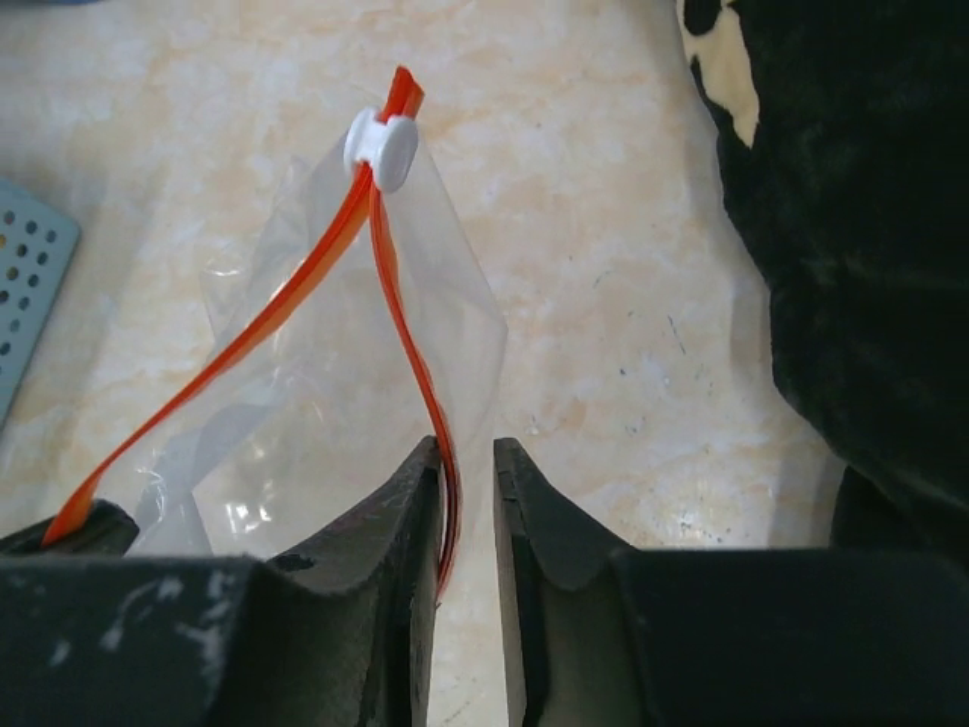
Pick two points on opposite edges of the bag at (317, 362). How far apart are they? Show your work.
Physical size ~ 20.3 cm
Edges: (203, 292), (474, 458)
Size in the image = sqrt((474 - 203)**2 + (458 - 292)**2) = 318 px
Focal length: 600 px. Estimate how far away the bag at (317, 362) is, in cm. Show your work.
Distance from the camera = focal length * physical size / size in the image = 600 * 20.3 / 318 = 38.3 cm
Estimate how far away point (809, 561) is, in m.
0.034
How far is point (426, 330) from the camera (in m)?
0.361
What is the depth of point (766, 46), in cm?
27.5
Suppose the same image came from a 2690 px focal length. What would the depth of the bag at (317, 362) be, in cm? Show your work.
Distance from the camera = focal length * physical size / size in the image = 2690 * 20.3 / 318 = 171.7 cm
